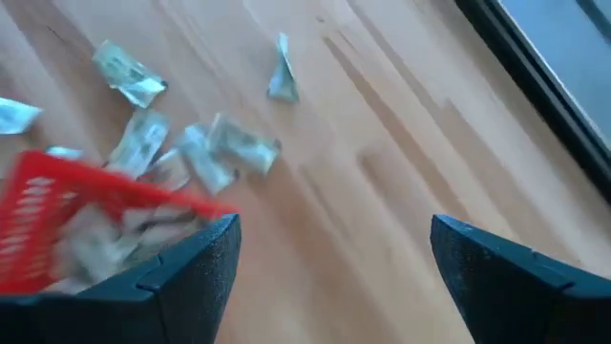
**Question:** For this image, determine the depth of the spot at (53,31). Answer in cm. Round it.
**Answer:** Close to 26 cm.

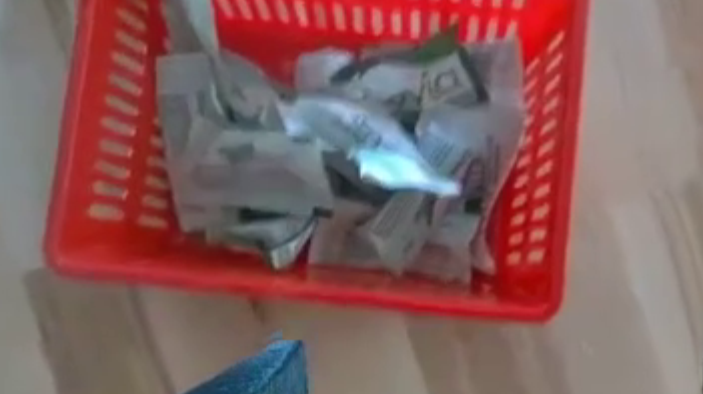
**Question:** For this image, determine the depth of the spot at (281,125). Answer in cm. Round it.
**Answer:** Close to 22 cm.

